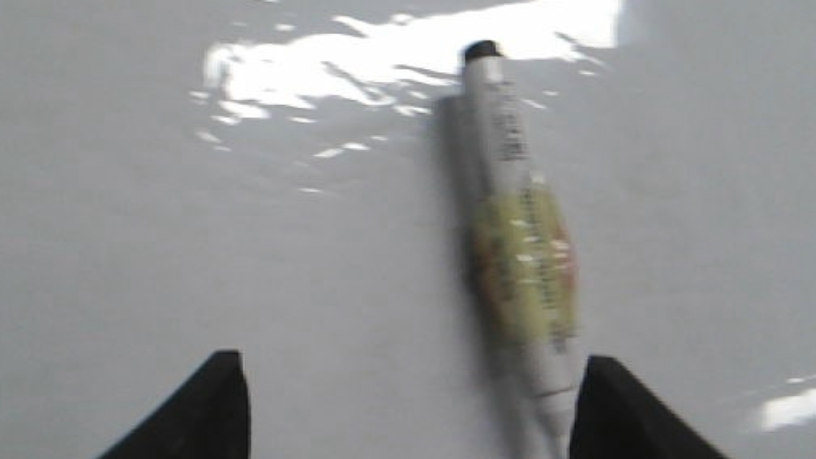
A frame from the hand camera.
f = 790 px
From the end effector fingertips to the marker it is 122 mm.
